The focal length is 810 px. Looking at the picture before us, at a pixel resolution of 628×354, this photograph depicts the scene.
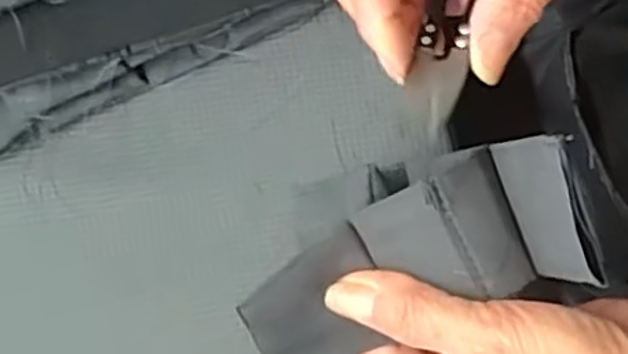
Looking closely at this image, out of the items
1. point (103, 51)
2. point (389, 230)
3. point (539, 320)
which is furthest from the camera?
point (103, 51)

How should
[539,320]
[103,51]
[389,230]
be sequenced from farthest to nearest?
[103,51], [389,230], [539,320]

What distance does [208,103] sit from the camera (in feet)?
1.277

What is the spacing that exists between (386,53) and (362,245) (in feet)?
0.212

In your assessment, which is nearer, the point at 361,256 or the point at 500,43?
the point at 500,43

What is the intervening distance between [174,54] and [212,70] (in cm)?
2.0

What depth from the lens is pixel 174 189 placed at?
0.385 m

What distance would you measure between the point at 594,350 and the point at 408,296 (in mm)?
58

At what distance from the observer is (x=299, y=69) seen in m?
0.385

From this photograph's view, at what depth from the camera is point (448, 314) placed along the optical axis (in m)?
0.248

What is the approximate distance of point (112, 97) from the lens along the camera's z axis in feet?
1.268

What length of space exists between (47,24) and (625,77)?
0.281m

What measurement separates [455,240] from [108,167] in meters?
0.197

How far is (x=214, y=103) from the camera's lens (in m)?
0.389

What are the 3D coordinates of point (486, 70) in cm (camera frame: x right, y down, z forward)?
(5.3, -3.3, 24.3)

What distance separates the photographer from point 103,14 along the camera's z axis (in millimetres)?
358

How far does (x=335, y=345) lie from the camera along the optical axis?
10.61 inches

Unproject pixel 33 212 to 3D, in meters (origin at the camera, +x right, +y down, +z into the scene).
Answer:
(-0.129, 0.016, 0.390)

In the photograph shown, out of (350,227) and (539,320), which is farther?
(350,227)

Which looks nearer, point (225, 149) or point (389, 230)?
point (389, 230)

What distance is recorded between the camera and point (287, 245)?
38.0 cm

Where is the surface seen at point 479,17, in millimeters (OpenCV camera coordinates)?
(51, -49, 243)
